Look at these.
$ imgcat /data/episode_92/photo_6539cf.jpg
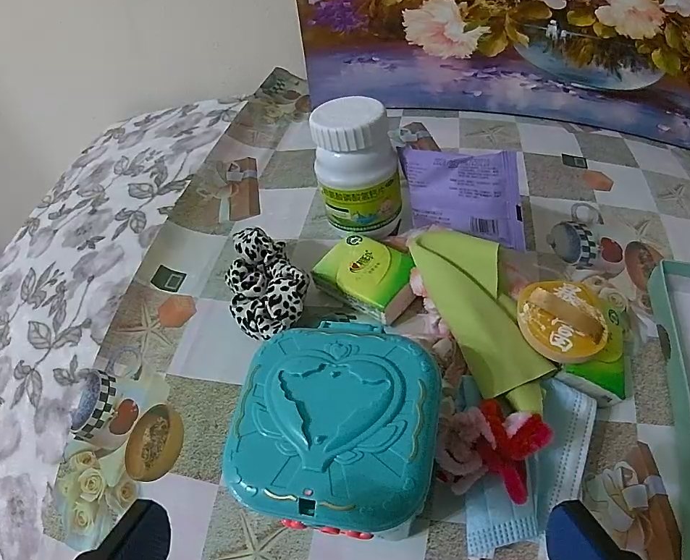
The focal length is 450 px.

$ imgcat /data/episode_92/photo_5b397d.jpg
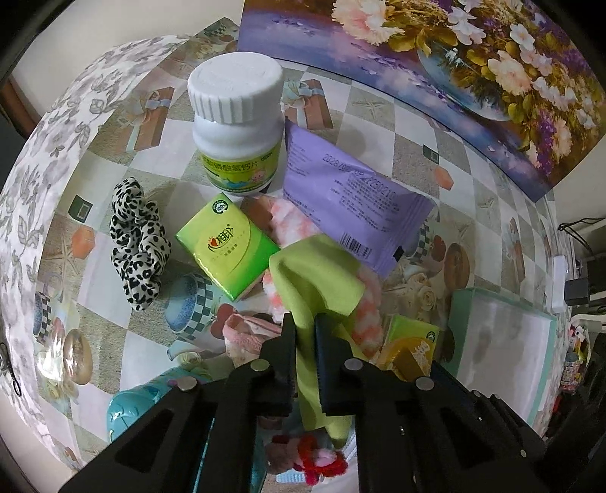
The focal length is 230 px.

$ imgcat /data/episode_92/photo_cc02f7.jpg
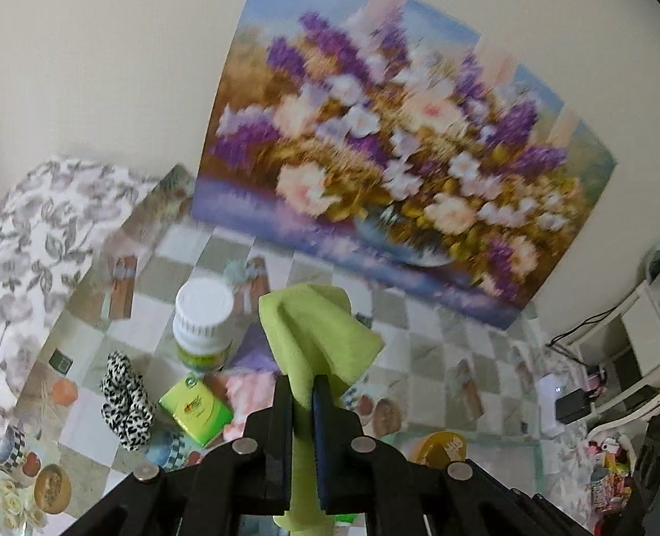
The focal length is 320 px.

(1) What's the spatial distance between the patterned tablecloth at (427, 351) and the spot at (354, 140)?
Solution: 306 mm
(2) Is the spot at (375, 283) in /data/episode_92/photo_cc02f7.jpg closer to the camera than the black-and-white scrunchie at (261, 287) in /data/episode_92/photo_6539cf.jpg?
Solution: no
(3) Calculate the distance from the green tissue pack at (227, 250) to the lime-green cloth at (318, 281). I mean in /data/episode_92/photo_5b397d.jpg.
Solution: 64 mm
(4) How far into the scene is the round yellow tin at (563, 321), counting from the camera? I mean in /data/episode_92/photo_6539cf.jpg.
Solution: 209 mm
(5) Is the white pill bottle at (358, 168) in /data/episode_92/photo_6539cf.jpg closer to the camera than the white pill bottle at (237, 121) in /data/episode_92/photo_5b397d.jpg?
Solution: no
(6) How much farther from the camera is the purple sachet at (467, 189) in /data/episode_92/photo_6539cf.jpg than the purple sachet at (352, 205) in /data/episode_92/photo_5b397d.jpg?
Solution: 151 mm
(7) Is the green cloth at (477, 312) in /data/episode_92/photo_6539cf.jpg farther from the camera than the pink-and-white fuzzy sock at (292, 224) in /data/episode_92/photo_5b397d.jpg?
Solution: yes
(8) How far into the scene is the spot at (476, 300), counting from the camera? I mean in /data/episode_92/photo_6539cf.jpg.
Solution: 227 mm
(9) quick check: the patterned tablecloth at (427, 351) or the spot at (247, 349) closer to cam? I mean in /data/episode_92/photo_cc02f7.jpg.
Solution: the spot at (247, 349)
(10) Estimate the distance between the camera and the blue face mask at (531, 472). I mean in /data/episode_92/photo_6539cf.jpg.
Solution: 187 mm
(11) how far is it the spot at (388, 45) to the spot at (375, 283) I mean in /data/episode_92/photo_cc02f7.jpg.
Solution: 345 mm
